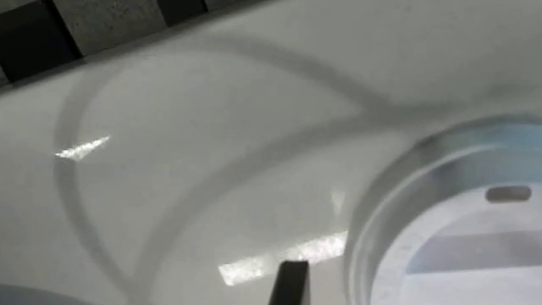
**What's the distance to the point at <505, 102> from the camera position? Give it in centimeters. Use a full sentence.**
The point at <505, 102> lies at roughly 15.9 centimeters from the camera.

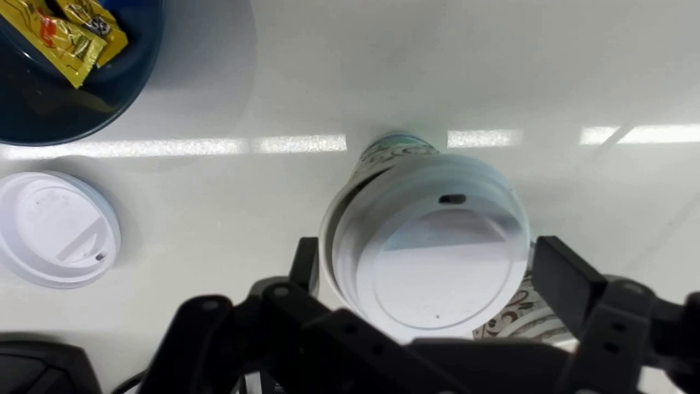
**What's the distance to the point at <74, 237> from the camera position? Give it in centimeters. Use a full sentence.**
The point at <74, 237> lies at roughly 30.7 centimeters from the camera.

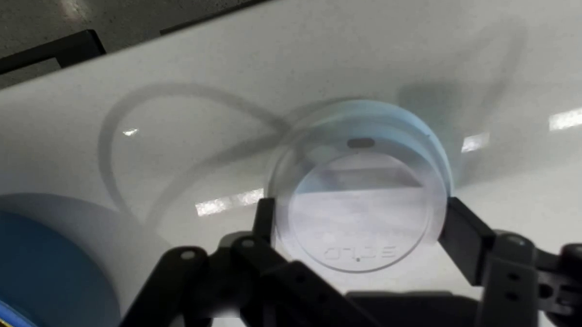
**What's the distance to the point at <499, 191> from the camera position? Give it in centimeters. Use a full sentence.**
The point at <499, 191> lies at roughly 16.9 centimeters from the camera.

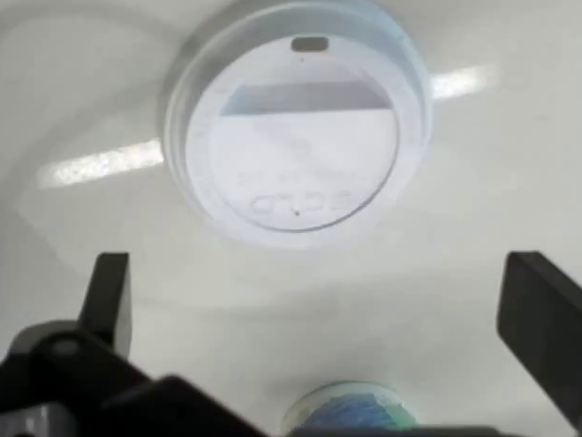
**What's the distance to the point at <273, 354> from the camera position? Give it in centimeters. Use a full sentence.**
The point at <273, 354> lies at roughly 28.7 centimeters from the camera.

